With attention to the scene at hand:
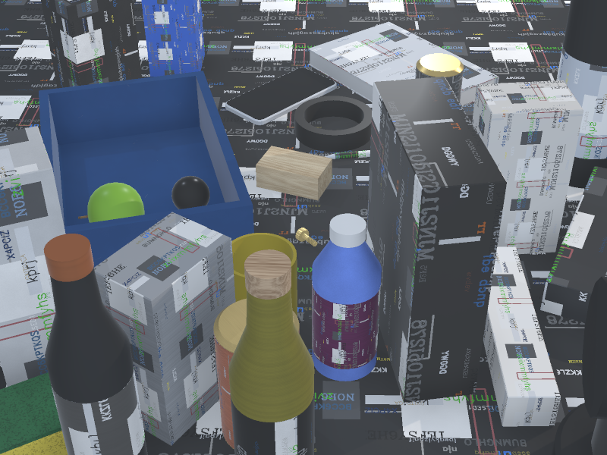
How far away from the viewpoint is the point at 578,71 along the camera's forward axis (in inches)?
39.14

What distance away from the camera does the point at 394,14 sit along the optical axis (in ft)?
4.803

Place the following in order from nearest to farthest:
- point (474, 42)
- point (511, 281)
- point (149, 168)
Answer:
point (511, 281)
point (149, 168)
point (474, 42)

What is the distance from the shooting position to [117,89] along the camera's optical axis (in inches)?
44.17

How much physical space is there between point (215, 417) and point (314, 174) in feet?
1.132

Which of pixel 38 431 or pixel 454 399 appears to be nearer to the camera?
pixel 38 431

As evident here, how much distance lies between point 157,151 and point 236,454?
53.5cm

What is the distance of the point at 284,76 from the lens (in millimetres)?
1279

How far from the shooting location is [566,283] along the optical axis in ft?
2.866

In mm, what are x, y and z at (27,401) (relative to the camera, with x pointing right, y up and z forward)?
(-225, -142, 752)

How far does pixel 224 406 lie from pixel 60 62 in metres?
0.611

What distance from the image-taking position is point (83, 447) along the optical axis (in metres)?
0.681

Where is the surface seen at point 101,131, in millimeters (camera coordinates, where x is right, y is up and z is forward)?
(-252, 120, 1149)

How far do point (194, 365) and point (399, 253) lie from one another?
191 mm

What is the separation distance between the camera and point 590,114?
1.012 meters

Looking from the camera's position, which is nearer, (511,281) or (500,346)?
(500,346)

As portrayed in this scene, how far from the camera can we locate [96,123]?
1.141 meters
